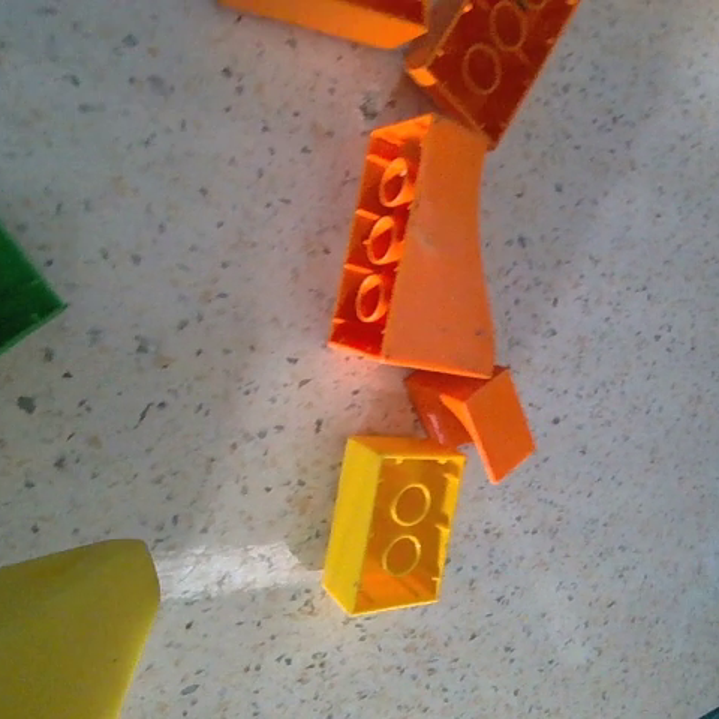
Which way would a fan aimed from the yellow lego near (397, 495) at the green brick near (5, 300) push the air, right or left as seen by the camera? Format: JSON
=> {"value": "left"}
In a nearest-first ordering of the yellow lego near (397, 495) and the green brick near (5, 300) by distance from the camera, would placing the green brick near (5, 300) first be wrong or correct? Format: JSON
=> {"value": "correct"}
A mislabeled point sits on the yellow lego near (397, 495) although it was supposed to mark the green brick near (5, 300). Is the mistake an offset to the left or right? Format: JSON
=> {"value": "right"}
Leaving out the nearer of the green brick near (5, 300) and the yellow lego near (397, 495) to the camera, is the yellow lego near (397, 495) the one left? Format: JSON
=> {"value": "yes"}
